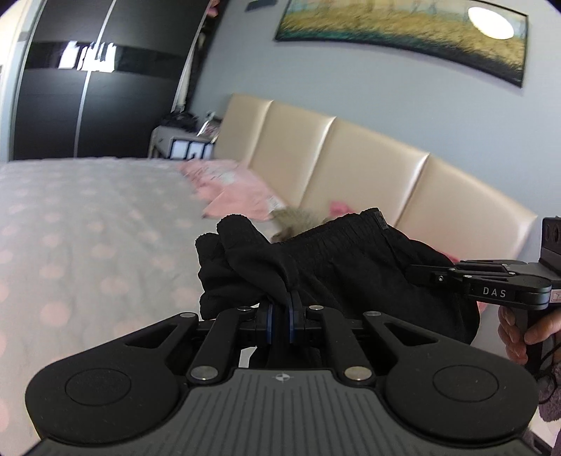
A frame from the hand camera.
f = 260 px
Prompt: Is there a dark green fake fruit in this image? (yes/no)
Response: no

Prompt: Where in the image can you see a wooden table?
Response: The camera can't see the wooden table from here.

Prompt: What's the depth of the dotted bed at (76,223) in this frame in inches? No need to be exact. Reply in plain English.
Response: Close to 26 inches.

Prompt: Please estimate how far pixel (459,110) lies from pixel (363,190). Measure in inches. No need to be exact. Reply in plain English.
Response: Best guess: 21 inches.

